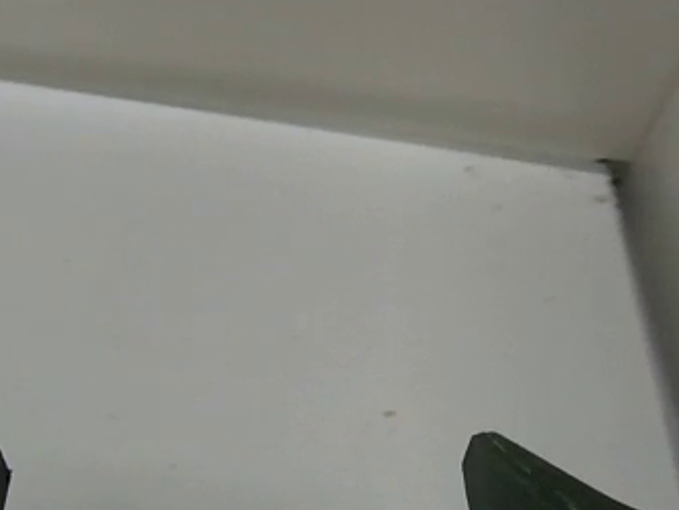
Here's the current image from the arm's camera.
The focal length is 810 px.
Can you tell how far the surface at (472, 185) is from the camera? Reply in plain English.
About 24.9 inches from the camera.
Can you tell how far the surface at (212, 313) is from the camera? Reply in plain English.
About 19.4 inches from the camera.
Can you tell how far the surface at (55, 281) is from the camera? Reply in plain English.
About 19.3 inches from the camera.
